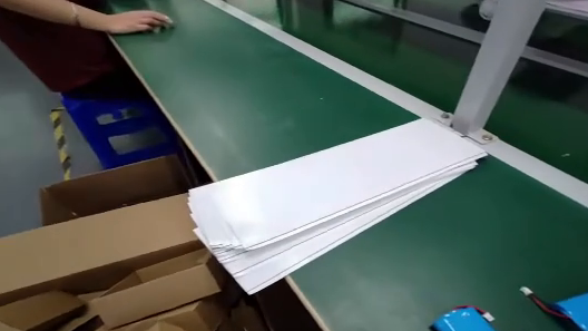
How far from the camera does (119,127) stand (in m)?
1.684

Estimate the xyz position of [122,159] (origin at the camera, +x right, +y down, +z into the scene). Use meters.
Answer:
(-0.699, -0.027, 1.497)

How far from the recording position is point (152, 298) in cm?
60.9

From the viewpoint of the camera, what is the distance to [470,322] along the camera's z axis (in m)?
0.231

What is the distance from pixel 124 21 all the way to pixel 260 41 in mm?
315

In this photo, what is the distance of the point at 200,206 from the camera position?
0.367 metres

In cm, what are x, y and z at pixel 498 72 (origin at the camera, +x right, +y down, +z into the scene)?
(21.9, -13.0, 36.5)

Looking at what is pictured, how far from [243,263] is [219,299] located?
0.426 meters

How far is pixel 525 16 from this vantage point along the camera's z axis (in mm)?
318

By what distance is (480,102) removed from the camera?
15.71 inches

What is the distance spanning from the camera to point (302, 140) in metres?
0.837

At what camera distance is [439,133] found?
1.407 feet

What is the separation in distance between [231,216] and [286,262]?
0.272ft

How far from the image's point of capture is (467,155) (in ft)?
1.287

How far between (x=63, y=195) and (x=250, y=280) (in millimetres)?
878

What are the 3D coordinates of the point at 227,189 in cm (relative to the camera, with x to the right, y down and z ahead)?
(-7.1, 3.6, 38.0)
